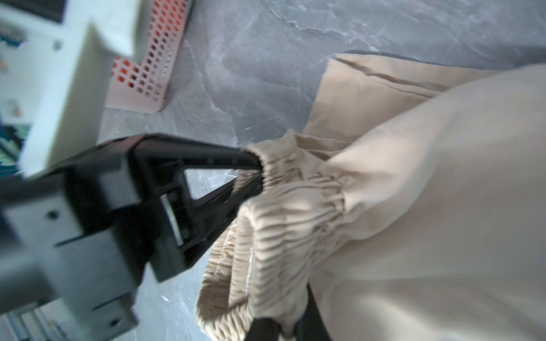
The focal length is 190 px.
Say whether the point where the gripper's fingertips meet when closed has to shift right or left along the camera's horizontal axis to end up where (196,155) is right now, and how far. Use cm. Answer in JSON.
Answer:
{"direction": "left", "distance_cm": 4.4}

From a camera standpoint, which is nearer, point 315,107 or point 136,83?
point 315,107

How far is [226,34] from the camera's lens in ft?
0.99

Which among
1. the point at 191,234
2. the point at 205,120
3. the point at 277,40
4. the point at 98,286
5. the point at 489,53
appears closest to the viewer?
the point at 98,286

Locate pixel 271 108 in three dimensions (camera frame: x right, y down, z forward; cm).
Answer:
(-1.8, -6.8, 24.9)

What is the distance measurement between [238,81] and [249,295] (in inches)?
10.50

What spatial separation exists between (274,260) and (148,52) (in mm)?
334

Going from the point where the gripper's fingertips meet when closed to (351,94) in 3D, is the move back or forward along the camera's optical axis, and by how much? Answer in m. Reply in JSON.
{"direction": "forward", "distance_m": 0.110}

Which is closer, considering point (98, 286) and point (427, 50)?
point (98, 286)

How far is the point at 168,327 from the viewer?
25.0 cm

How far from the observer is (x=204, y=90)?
0.30m

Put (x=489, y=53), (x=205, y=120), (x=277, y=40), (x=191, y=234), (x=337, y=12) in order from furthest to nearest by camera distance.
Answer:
(x=205, y=120) > (x=277, y=40) > (x=337, y=12) > (x=489, y=53) > (x=191, y=234)

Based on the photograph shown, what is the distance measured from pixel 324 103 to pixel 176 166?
0.17 metres

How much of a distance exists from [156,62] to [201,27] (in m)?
0.10

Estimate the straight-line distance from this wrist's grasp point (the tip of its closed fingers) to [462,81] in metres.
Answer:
0.22

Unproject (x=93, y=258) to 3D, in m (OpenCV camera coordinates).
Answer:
(-0.066, 0.030, 0.066)

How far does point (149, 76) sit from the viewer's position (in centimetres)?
28.3

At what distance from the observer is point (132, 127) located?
348mm

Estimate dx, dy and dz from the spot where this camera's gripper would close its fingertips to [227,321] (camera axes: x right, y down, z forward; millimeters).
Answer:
(-28, 23, 1)

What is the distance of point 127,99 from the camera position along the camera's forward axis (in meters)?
0.26

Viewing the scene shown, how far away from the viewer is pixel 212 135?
0.912 ft

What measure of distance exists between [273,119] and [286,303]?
0.20 m

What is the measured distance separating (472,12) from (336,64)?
133 millimetres

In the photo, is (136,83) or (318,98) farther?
(136,83)

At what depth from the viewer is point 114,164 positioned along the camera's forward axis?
0.07 meters

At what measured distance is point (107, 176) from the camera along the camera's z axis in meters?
0.07

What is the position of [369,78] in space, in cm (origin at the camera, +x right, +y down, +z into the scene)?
(8.8, -8.5, 20.1)
